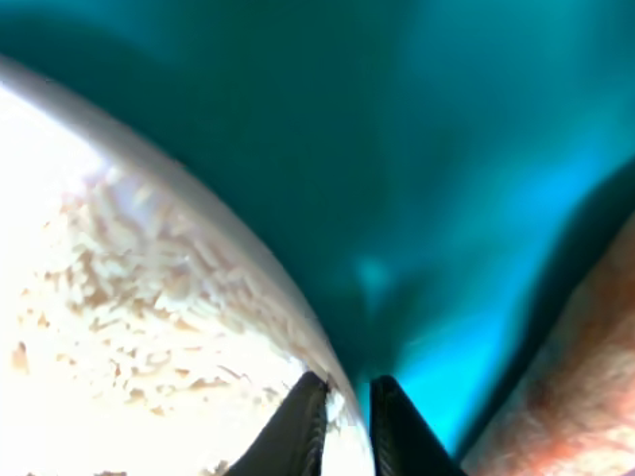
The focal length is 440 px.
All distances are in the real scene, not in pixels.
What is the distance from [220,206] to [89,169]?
0.02 meters

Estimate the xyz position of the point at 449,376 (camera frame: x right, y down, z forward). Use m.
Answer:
(0.030, 0.031, 0.096)

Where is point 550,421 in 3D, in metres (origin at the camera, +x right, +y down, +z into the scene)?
(0.043, 0.034, 0.077)

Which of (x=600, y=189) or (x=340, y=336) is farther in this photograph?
(x=340, y=336)

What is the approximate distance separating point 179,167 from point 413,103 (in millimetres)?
39

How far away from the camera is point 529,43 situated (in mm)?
60

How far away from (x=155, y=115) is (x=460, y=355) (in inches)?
2.96

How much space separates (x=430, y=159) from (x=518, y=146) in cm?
1.4

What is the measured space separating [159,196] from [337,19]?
0.04 meters

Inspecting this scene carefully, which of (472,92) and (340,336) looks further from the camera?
(340,336)

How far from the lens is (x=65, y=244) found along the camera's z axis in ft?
0.24

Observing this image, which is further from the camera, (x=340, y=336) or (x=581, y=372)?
(x=340, y=336)

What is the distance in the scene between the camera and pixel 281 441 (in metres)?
0.06

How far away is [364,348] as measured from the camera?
0.09 meters

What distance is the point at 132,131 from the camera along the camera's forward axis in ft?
0.24

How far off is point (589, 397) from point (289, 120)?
0.07m

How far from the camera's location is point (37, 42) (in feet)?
0.22

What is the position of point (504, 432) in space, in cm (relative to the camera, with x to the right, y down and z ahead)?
(4.0, 4.1, 9.0)

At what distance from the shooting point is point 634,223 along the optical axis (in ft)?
0.22

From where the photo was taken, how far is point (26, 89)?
0.07 metres

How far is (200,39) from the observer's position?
2.56 inches
